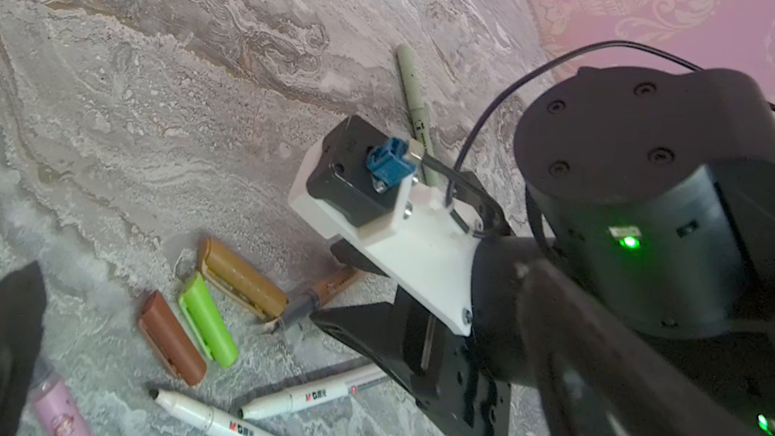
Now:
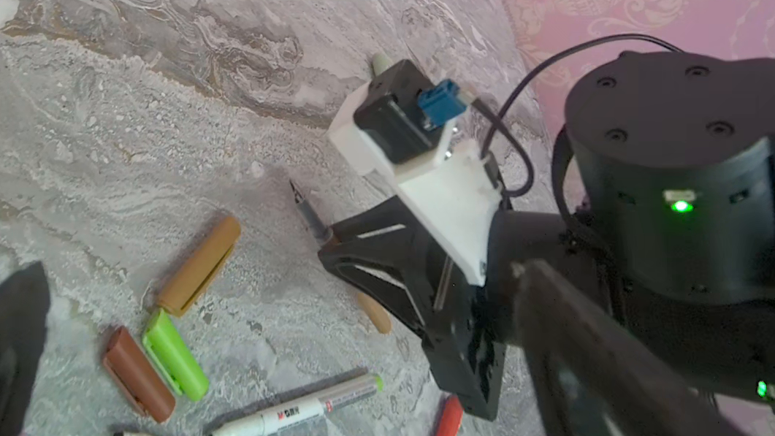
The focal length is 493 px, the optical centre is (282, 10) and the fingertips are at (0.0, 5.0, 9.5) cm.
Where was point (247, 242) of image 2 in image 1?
[274, 219]
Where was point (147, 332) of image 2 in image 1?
[181, 297]
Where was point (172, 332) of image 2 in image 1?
[206, 297]
